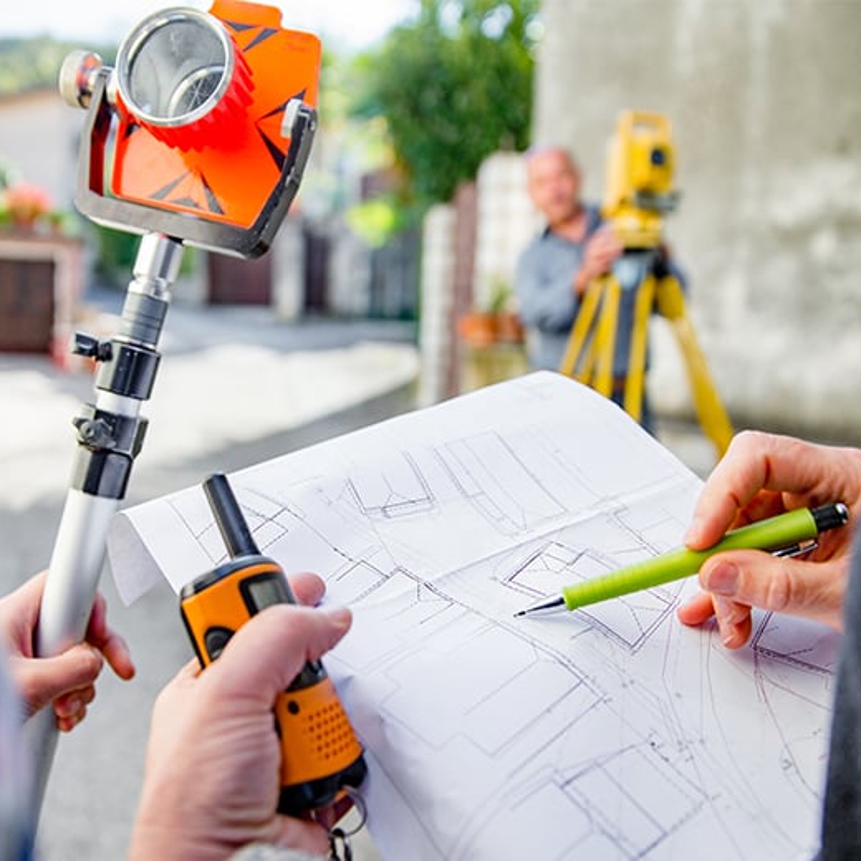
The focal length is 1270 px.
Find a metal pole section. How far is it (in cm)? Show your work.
Pixel: (100, 467)
Edges: (35, 820), (159, 234)
Apparent size = sqrt((159 - 35)**2 + (820 - 234)**2) = 599 px
Real size ~ 39.9 cm
Depth = focal length * real size / apparent size = 1270 * 39.9 / 599 = 84.6 cm
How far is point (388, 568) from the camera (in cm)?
94.0
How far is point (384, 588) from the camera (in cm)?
92.2
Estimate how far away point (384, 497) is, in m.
0.99
